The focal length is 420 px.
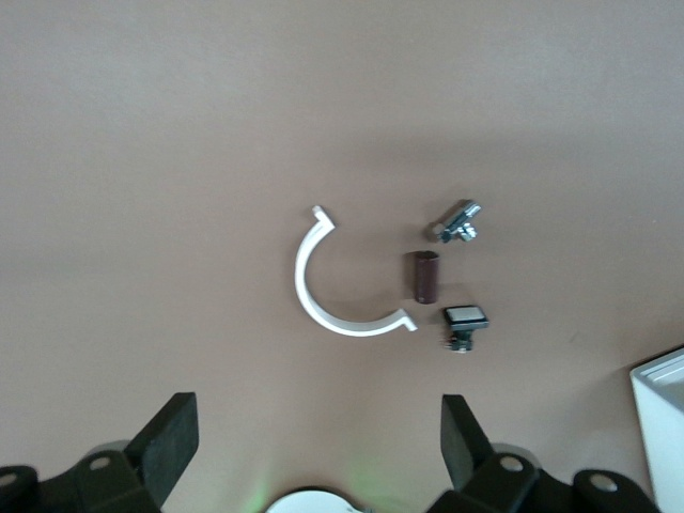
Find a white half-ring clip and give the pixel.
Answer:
(311, 304)

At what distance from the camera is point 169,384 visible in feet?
1.812

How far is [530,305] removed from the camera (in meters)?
0.561

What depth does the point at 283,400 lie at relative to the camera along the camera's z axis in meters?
0.578

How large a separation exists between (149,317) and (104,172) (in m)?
0.181

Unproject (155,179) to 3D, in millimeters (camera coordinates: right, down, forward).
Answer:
(-211, -91, 458)

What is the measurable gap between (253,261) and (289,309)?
7.7cm

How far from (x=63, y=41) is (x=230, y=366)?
1.327 ft

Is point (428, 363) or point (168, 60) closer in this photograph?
point (168, 60)

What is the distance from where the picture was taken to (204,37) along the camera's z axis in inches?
16.31

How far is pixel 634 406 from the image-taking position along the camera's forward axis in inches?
25.35

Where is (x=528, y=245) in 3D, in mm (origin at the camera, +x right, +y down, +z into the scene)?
(235, -20, 530)

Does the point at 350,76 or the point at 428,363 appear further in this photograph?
the point at 428,363

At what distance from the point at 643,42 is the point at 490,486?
0.551 m

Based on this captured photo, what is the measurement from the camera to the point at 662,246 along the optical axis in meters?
0.550

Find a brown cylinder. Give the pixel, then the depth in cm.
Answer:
(426, 277), 50.3 cm

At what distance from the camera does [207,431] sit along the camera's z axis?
0.585 metres

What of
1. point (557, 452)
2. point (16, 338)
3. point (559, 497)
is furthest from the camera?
point (557, 452)

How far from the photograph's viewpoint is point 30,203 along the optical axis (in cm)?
45.5
